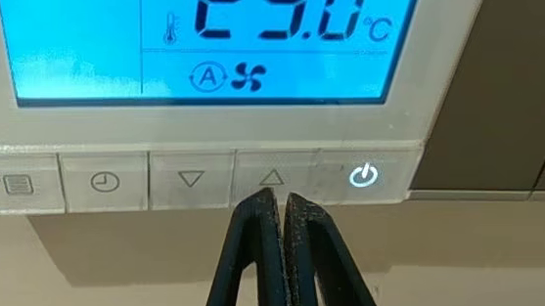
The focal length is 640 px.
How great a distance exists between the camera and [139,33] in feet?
0.343

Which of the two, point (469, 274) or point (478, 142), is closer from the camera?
point (478, 142)

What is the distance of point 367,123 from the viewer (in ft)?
0.406

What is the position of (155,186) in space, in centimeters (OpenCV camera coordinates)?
(-2.3, 0.7, 12.4)

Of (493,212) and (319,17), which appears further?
(493,212)

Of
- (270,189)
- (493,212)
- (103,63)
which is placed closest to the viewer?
(103,63)

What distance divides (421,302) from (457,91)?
9.1cm

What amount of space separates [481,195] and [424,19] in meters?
0.050

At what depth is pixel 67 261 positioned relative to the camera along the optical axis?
157 mm

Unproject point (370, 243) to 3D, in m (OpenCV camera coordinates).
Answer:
(0.026, 0.025, 0.173)

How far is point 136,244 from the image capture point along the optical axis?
0.158 meters

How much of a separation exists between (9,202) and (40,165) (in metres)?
0.011

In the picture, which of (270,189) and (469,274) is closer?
(270,189)

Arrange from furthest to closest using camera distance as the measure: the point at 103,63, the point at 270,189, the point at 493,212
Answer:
1. the point at 493,212
2. the point at 270,189
3. the point at 103,63

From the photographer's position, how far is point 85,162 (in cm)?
11.8

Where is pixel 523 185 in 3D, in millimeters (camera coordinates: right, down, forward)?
(55, 7, 143)

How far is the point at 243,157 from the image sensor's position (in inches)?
4.87

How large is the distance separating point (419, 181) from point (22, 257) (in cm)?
9.7

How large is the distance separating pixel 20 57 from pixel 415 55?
0.220 ft

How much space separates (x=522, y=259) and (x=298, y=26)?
0.389 ft

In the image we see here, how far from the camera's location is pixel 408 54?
0.379 feet

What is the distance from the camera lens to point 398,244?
0.577ft

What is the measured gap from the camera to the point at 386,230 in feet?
0.560
